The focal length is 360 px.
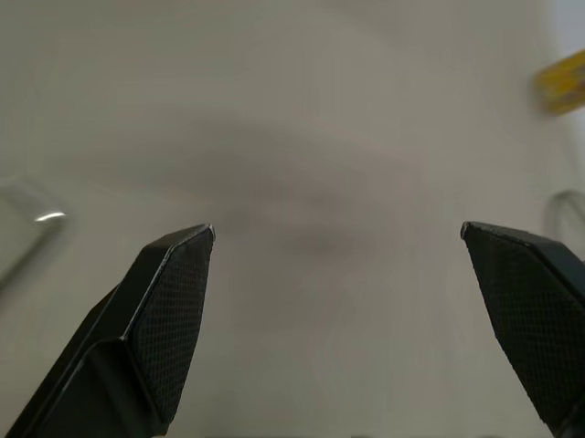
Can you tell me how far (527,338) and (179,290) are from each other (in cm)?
7.2

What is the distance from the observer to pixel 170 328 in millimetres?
71

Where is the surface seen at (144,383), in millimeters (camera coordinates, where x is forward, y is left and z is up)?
(62, 25, -29)

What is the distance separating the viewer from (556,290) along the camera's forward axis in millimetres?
65

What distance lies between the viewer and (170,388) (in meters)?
0.069

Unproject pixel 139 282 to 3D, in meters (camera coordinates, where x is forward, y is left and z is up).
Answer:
(0.067, 0.028, -0.012)

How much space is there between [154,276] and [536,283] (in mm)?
74

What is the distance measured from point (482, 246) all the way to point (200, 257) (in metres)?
0.072

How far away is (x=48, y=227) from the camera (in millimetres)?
140

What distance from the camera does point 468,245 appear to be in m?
0.101

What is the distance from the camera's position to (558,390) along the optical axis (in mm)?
65

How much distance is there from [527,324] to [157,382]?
73mm

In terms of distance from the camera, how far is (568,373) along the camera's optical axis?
63mm

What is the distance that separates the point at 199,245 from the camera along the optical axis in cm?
9.2

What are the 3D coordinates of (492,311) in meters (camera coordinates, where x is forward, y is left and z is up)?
(0.087, -0.050, -0.023)

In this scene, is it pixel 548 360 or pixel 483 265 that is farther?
pixel 483 265

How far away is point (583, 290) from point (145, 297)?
3.01 inches

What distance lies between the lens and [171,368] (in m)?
0.070
